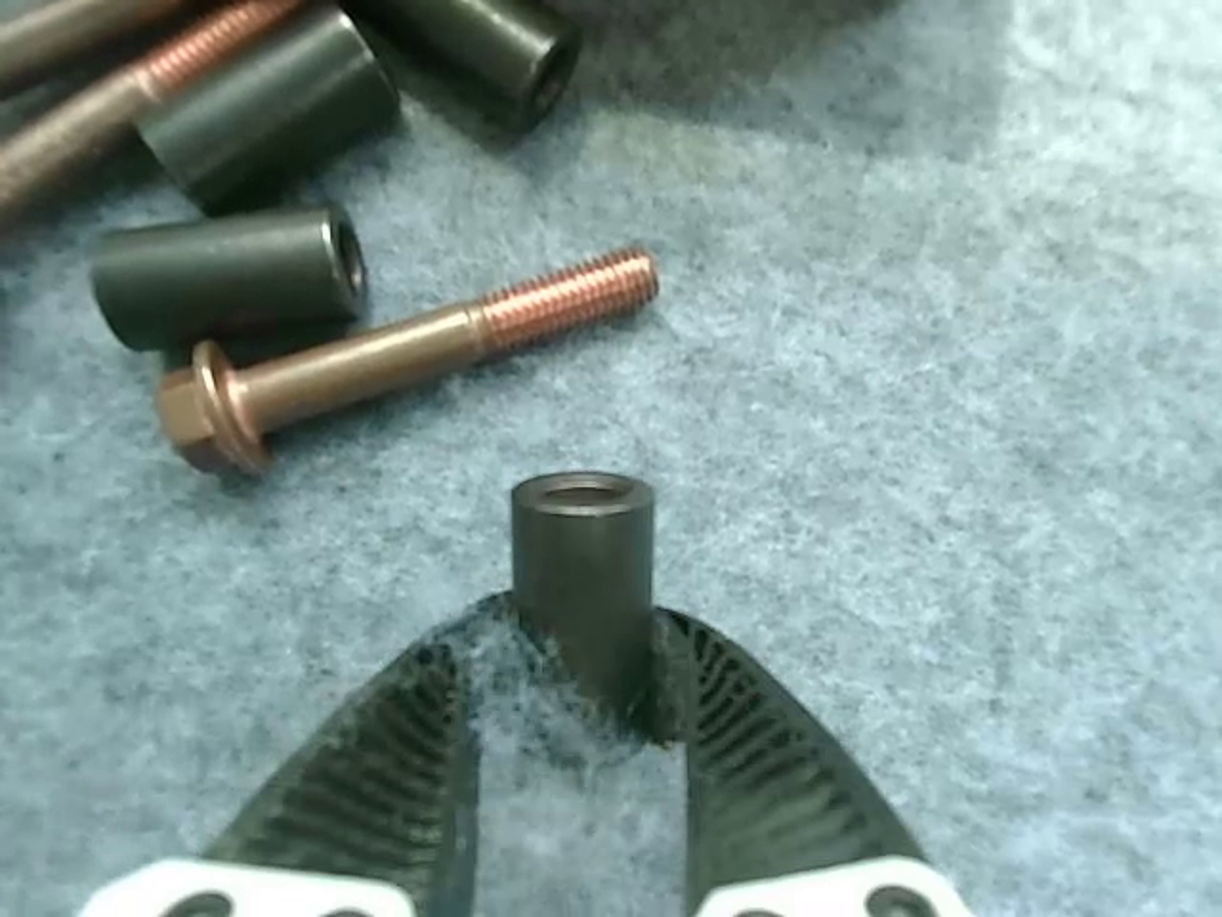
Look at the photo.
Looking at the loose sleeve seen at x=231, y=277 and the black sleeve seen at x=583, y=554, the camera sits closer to the black sleeve.
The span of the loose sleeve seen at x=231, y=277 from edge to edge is 1.7 cm.
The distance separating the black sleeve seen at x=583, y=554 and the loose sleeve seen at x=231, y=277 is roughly 6.6 cm.
